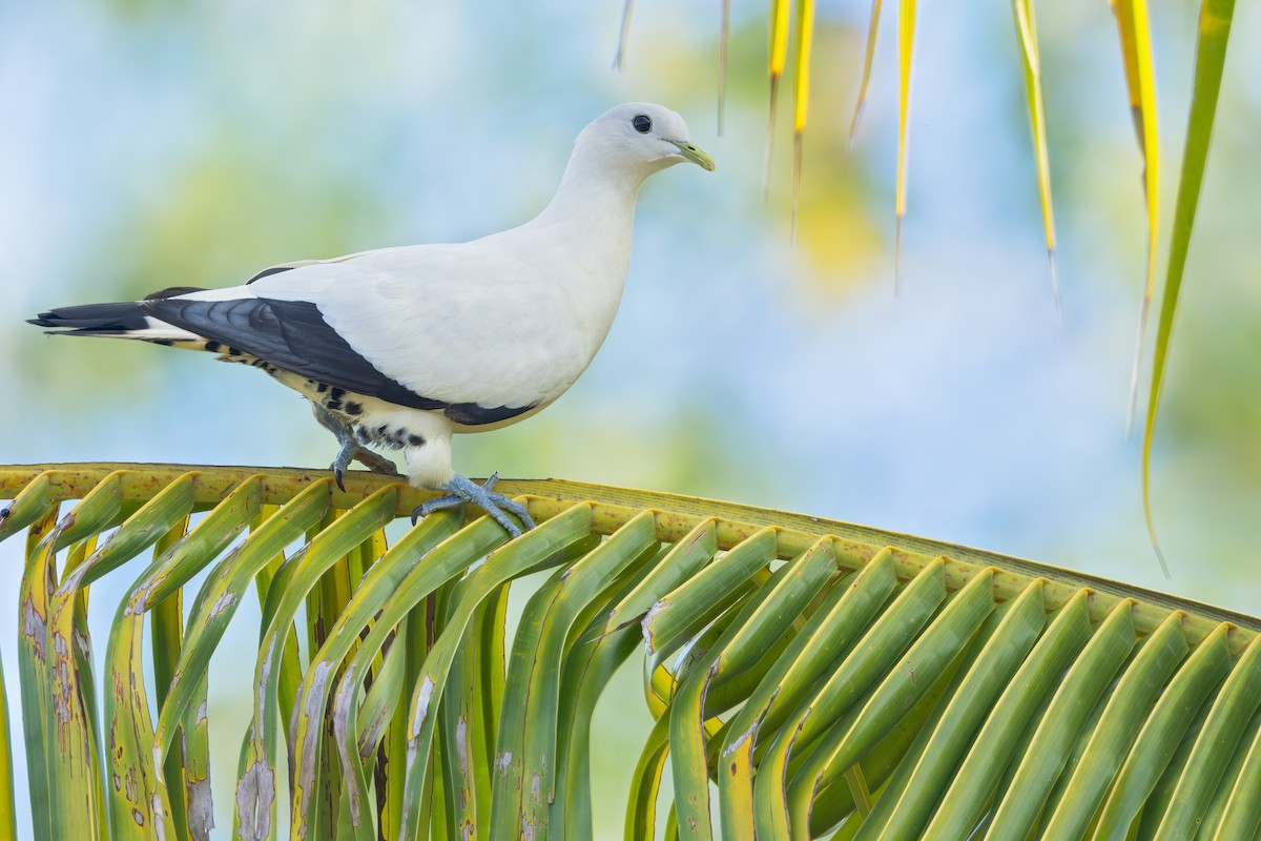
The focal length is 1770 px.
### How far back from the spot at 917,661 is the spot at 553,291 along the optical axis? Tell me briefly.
Roughly 22.6 cm farther from the camera.

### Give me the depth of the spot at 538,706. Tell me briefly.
Maybe 73.5 cm.

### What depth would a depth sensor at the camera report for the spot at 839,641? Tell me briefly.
The depth is 74.7 cm.

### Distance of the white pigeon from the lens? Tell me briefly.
Somewhere near 92.7 cm.

